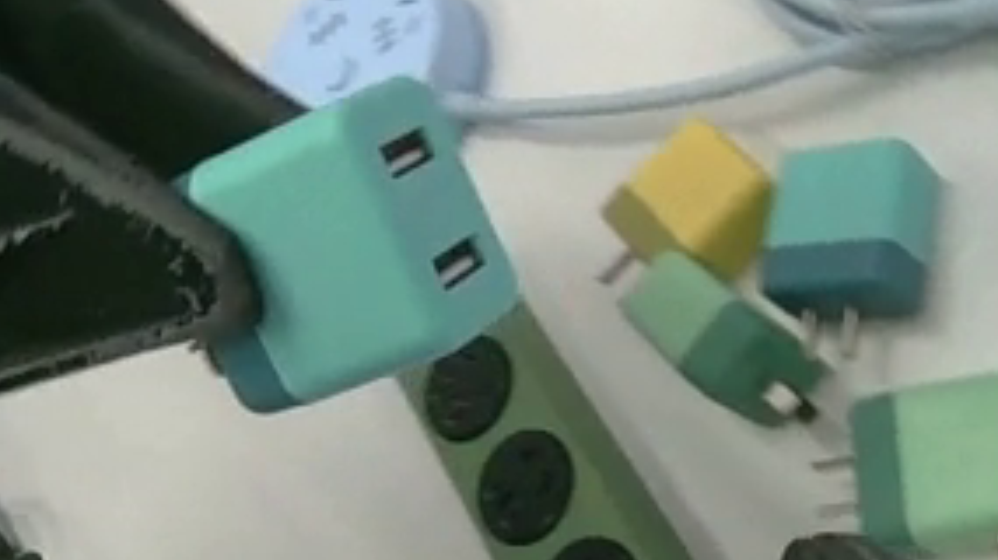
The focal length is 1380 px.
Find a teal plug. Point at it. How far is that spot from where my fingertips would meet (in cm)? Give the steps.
Where the fingertips would meet: pixel (402, 539), depth ≈ 14.9 cm
Teal plug: pixel (740, 358), depth ≈ 37.6 cm
Forward = object depth - fingertip depth = 37.6 - 14.9 = 22.7 cm
Right of the fingertips ≈ 8.9 cm
Down from the fingertips ≈ -2.1 cm
Total distance = sqrt(forward^2 + right^2 + down^2) = sqrt(22.7^2 + 8.9^2 + (-2.1)^2) = 24.5 cm
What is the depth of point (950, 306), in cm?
38.0
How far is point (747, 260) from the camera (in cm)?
42.2
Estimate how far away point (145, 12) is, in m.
0.25
